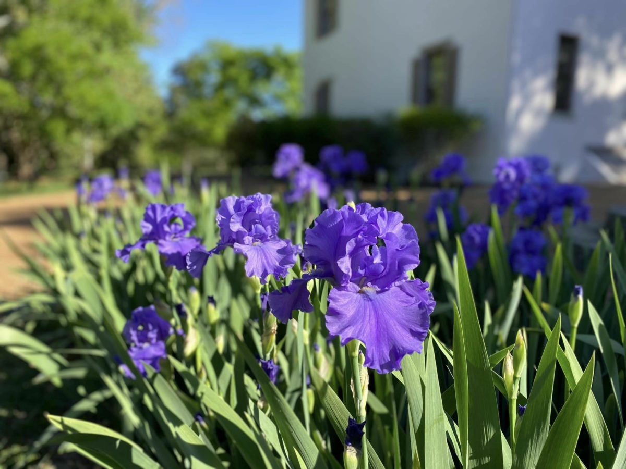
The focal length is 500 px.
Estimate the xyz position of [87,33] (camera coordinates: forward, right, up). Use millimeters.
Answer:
(12195, -5521, 4945)

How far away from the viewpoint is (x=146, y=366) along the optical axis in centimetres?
128

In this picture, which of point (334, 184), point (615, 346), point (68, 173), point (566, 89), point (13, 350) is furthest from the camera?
point (68, 173)

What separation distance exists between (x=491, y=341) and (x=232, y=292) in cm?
86

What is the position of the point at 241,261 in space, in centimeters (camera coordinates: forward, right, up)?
(178, -25, -10)

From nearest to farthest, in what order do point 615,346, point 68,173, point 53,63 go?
point 615,346 < point 53,63 < point 68,173

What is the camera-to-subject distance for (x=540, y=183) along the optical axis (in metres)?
2.20

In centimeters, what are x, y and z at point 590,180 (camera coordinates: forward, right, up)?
(852, 476, 92)

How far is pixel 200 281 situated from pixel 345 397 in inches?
36.2

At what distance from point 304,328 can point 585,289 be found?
2.90ft

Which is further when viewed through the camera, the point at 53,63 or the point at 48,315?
the point at 53,63

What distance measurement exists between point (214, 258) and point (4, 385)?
1.32 meters

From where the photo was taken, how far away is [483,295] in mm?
1843

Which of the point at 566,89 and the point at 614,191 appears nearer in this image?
the point at 614,191

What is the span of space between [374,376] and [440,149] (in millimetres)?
8210

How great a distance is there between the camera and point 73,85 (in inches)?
439

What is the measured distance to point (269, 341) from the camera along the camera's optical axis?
38.8 inches

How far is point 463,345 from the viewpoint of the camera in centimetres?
84

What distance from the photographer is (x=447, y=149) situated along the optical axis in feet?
29.7

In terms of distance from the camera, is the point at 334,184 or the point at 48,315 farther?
the point at 334,184

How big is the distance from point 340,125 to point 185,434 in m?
8.90

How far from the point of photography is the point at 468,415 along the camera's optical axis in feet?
2.88

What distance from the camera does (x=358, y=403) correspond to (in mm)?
809
